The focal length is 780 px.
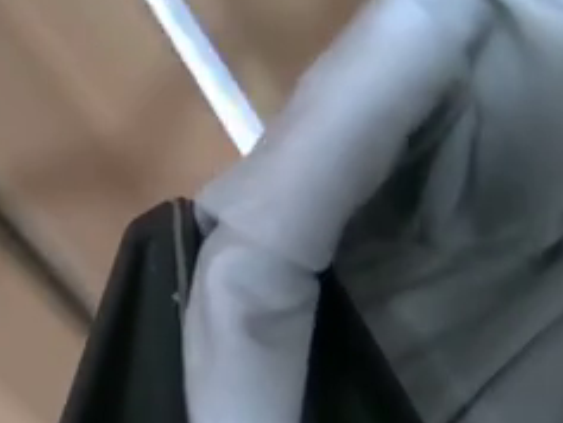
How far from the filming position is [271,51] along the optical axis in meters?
0.62

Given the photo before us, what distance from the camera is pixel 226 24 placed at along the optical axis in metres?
0.59

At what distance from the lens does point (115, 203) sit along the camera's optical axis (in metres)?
0.66

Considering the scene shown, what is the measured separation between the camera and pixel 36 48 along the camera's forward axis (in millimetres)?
574

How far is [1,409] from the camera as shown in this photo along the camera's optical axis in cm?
73.0

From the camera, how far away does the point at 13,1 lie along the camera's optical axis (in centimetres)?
55.3

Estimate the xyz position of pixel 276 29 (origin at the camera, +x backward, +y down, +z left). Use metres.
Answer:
(-0.612, -0.140, 0.006)

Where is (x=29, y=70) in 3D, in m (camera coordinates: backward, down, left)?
(-0.582, -0.110, 0.195)

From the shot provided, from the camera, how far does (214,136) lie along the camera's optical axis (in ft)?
2.09

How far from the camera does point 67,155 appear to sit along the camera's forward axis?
2.049 feet

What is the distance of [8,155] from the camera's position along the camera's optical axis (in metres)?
0.61
